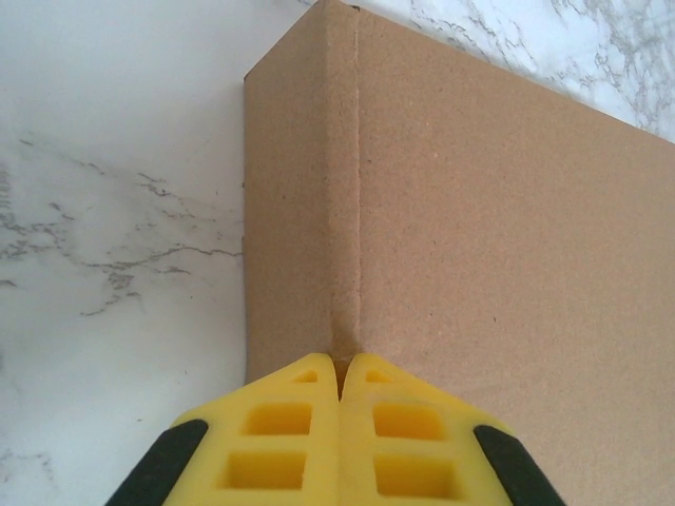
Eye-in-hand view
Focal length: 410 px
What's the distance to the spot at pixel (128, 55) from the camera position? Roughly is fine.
11 centimeters
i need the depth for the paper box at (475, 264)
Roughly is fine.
14 centimeters
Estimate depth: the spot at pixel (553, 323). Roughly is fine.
16 centimeters
